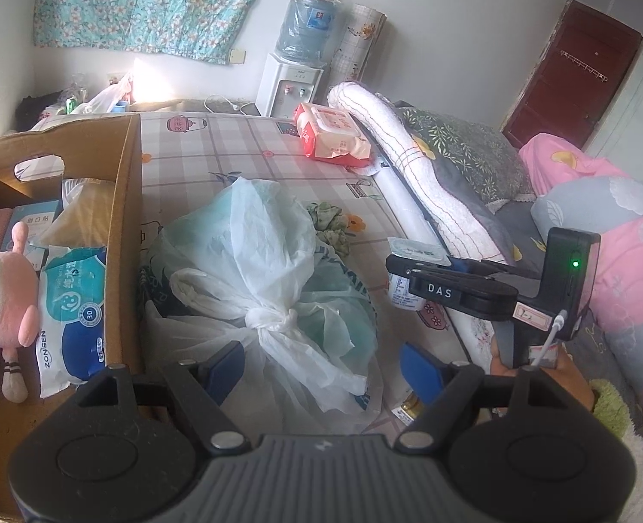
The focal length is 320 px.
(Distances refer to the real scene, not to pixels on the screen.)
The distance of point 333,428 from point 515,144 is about 306.1 cm.
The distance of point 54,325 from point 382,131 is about 56.8 cm.
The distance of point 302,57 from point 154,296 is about 166.4 cm.
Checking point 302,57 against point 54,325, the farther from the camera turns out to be point 302,57.
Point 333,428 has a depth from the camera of 23.4 cm.
